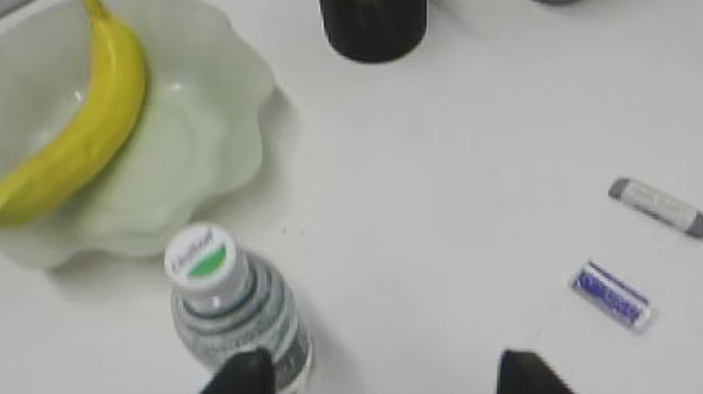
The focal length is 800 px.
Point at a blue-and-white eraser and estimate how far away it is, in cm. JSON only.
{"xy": [605, 291], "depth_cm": 48.9}
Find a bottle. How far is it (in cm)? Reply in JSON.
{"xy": [231, 299], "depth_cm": 35.4}
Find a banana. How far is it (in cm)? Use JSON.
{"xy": [79, 152], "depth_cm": 51.8}
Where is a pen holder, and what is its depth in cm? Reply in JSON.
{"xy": [373, 8], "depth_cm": 53.6}
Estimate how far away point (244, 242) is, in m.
0.529
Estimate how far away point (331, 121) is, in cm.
56.7
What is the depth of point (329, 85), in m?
0.580
